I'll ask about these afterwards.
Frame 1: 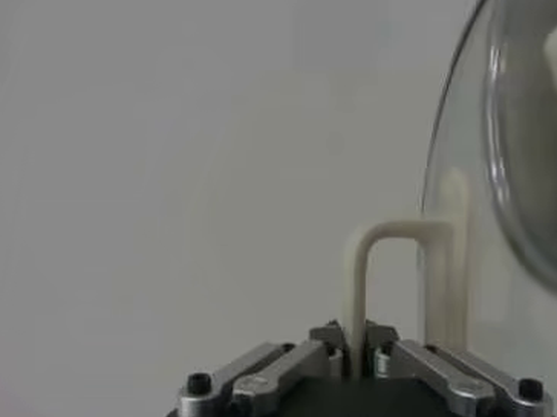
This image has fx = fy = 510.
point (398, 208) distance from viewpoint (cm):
51.9
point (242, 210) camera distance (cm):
52.4
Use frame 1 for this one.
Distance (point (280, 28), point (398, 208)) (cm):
22.2
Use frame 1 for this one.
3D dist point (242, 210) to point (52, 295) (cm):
20.8
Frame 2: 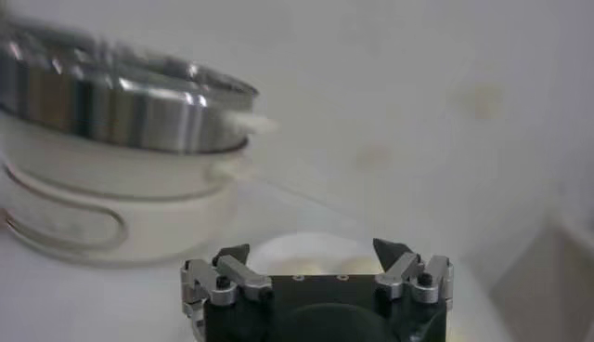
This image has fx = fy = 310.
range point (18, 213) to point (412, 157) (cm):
63.8
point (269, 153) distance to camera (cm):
72.6
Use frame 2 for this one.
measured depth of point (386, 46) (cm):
61.4
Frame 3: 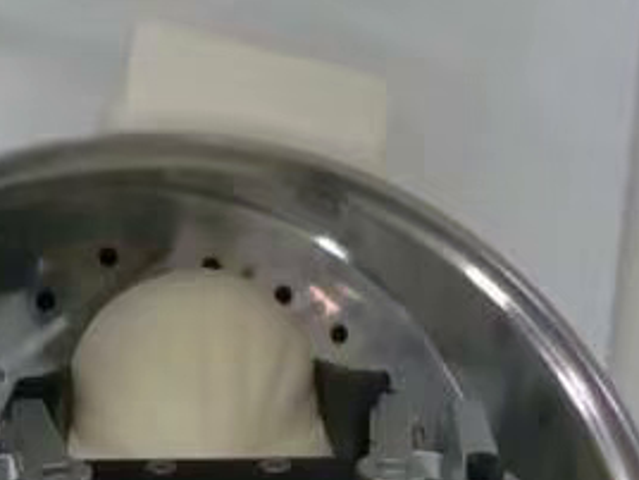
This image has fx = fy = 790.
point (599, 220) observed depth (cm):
51.7
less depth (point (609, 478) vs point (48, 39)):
point (609, 478)
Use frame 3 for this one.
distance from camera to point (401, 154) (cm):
46.4
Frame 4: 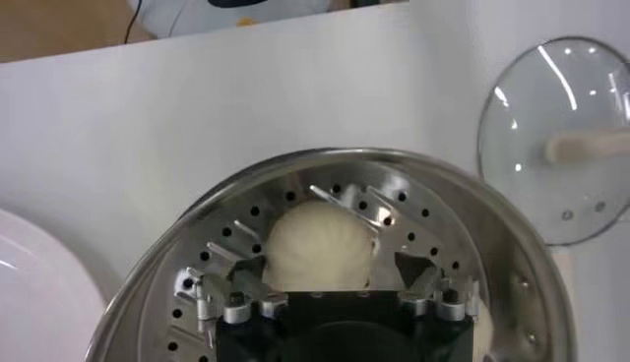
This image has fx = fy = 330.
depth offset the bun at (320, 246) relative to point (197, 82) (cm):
-12.4
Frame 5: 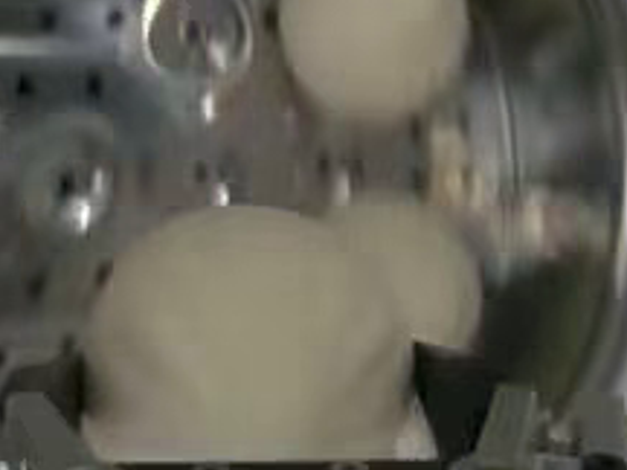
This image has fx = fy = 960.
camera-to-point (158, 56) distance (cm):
35.3
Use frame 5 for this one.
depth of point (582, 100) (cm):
37.7
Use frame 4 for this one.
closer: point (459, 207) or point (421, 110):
point (459, 207)
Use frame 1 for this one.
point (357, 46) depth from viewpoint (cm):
51.4
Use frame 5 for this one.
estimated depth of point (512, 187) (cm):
39.9
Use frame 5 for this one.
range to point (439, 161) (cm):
39.4
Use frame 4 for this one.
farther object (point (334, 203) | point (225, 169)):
point (225, 169)
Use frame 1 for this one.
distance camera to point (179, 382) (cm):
53.2
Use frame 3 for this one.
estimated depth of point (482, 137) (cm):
48.5
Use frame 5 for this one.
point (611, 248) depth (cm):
37.8
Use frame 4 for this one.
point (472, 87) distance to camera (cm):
42.2
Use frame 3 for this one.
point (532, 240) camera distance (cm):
49.6
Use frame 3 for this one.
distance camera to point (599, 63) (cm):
52.0
